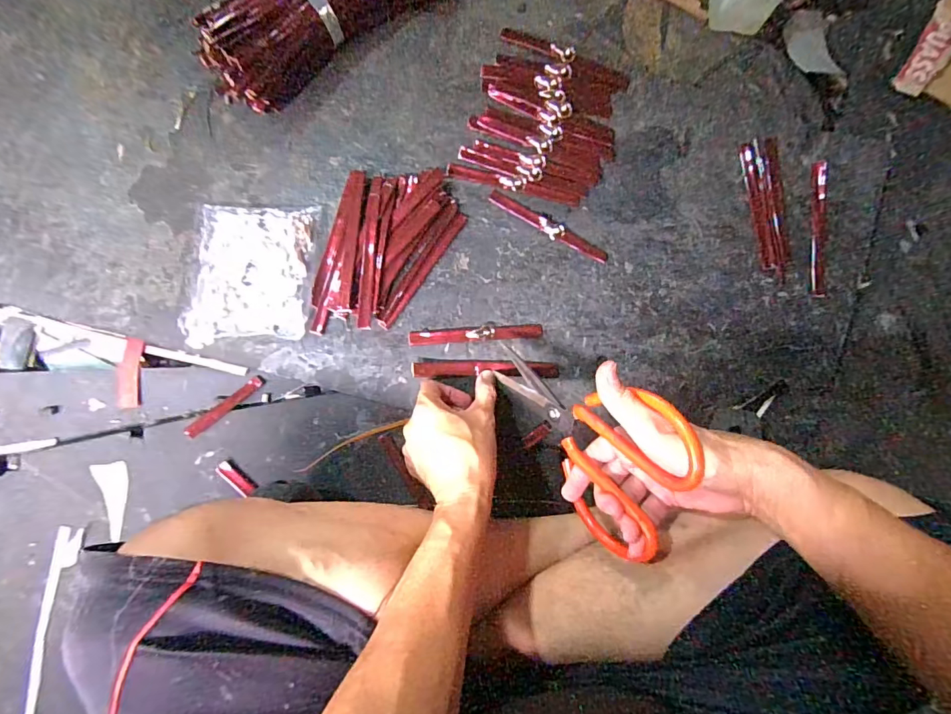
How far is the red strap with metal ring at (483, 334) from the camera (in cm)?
48.8
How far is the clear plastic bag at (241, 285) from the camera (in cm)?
47.2
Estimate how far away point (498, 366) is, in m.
0.477
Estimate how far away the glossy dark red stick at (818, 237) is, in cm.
49.5
